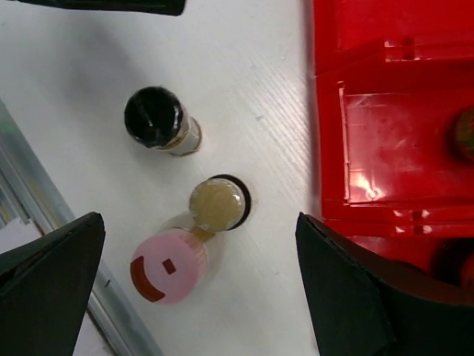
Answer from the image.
How far does the hand have to reach forward to get level with the red three-compartment tray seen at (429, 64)? A rough figure will do. Say it as you would aloud.
Fourteen centimetres
Find the left/right offset of the red three-compartment tray relative to the tips of the gripper. A rough figure will do. Say it as you would aloud.
Right sixteen centimetres
